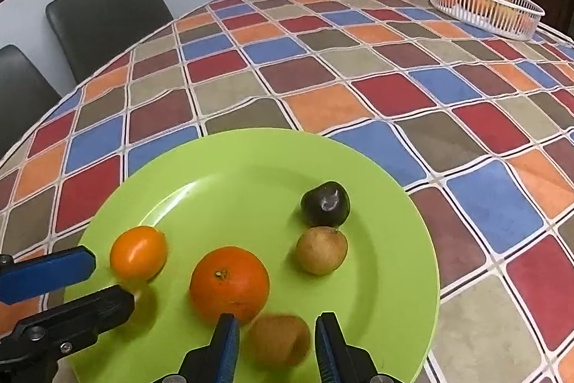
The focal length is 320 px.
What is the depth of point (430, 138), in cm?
24.0
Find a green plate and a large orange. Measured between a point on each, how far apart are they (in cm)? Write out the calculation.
Green plate: at (233, 188), depth ≈ 21.7 cm
Large orange: at (230, 280), depth ≈ 14.8 cm
Difference across the image ≈ 5.4 cm
Depth difference = 21.7 - 14.8 = 6.9 cm
Straight-line distance = sqrt(difference across the image^2 + depth difference^2) = sqrt(5.4^2 + 6.9^2) = 8.8 cm
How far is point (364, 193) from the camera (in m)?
0.193
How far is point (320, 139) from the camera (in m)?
0.217
